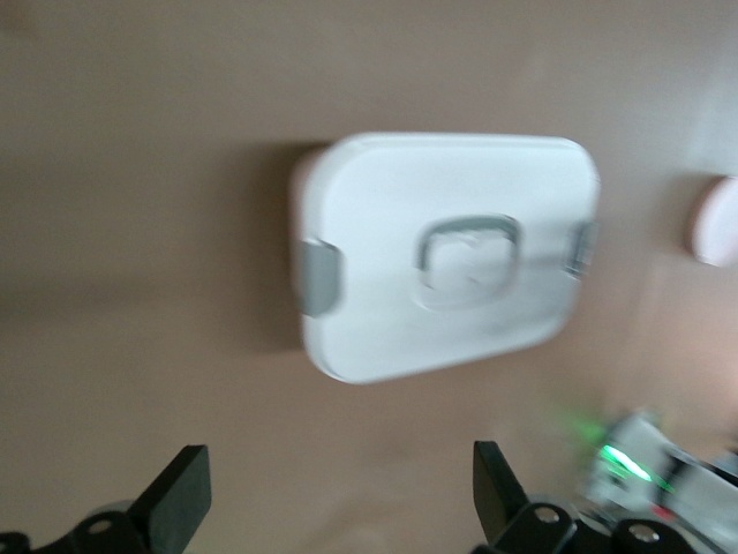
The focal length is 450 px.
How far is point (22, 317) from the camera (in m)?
0.435
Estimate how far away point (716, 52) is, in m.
0.721
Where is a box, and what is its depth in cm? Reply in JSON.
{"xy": [445, 248], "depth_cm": 43.4}
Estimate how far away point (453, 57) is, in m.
0.534
